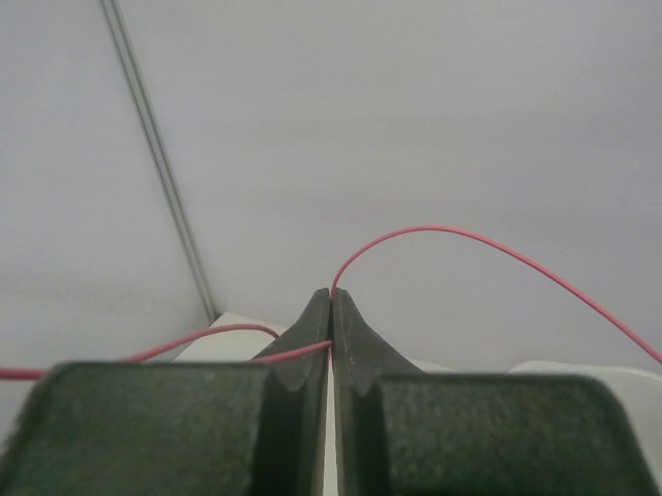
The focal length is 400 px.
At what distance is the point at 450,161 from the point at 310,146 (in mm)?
275

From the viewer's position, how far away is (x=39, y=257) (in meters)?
0.80

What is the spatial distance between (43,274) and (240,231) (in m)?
0.42

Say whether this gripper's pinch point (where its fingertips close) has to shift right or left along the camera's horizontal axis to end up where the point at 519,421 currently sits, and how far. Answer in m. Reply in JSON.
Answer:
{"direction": "right", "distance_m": 0.016}

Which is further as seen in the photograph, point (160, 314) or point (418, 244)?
point (160, 314)

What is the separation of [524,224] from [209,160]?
2.270 feet

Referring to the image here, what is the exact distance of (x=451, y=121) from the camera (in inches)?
25.98

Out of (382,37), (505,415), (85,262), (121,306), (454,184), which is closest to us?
(505,415)

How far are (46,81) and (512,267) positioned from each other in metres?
0.94

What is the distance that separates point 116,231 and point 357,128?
608 millimetres

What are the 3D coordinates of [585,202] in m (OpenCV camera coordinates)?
(0.398, -0.081, 0.628)

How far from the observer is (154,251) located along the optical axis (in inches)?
40.62

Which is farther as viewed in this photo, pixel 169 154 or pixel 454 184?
pixel 169 154

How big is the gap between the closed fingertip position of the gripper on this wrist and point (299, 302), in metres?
0.91

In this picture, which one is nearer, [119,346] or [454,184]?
[454,184]

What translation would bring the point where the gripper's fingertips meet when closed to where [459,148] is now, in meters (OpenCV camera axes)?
(0.215, -0.194, 0.525)

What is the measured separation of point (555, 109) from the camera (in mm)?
585

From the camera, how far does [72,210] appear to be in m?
0.84

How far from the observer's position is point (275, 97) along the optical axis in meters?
0.79

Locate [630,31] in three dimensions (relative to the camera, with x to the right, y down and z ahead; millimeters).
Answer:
(377, -281, 507)

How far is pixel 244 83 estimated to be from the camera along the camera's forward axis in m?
0.80

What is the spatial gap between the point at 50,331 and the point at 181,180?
44.7 cm

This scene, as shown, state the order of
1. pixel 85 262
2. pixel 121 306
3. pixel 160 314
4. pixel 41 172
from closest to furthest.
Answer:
pixel 41 172 < pixel 85 262 < pixel 121 306 < pixel 160 314

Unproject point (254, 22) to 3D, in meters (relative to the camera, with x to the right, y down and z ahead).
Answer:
(-0.141, -0.421, 0.728)

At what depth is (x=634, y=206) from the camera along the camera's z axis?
1.969 ft

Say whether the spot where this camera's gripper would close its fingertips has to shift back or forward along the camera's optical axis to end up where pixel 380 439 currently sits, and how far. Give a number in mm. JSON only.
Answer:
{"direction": "back", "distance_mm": 115}

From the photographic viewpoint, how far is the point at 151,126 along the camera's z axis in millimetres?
961
